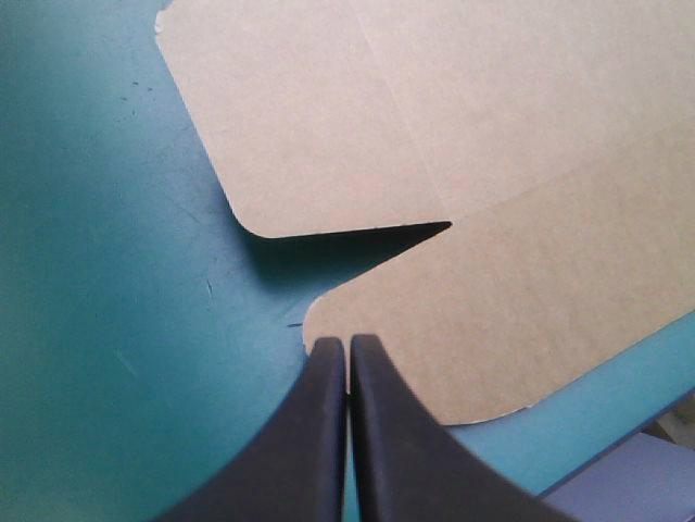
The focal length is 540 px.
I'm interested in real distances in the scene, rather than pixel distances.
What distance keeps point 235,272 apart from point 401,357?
4.22 inches

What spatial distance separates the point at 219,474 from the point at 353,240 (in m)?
0.25

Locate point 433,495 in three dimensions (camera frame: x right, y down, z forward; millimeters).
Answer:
(10, 30, 63)

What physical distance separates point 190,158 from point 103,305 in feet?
0.33

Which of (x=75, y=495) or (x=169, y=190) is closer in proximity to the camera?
(x=75, y=495)

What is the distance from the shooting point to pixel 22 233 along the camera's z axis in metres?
0.30

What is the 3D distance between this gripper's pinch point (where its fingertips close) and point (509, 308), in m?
0.17

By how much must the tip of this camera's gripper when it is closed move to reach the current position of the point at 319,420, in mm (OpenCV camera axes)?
(-5, -3, -38)

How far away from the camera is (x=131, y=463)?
10.32 inches

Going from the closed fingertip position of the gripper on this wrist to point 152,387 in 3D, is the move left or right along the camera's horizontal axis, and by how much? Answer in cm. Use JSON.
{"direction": "left", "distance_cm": 9.9}

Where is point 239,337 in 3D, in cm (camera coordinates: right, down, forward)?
(-5.6, 5.6, 29.0)

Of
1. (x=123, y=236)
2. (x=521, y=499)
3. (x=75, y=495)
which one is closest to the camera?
(x=521, y=499)

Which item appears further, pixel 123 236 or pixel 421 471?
pixel 123 236

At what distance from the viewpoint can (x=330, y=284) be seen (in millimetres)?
305

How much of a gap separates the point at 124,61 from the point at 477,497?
367 mm

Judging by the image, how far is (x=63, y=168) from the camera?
0.32 metres

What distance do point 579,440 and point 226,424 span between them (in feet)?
0.59

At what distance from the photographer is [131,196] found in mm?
319

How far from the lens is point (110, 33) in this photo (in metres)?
0.37

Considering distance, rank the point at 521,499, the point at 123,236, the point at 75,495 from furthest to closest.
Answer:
1. the point at 123,236
2. the point at 75,495
3. the point at 521,499

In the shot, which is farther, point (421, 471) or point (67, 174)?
point (67, 174)

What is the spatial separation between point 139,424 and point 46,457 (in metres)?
0.04

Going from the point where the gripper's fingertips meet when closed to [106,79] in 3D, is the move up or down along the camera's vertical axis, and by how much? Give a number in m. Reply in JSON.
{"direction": "up", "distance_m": 0.132}

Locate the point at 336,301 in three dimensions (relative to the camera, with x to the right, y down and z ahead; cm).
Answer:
(-0.3, 3.3, 26.5)

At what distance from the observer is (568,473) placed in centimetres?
27.4

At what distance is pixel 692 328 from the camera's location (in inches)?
12.10

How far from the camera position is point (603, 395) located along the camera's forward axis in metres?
0.29
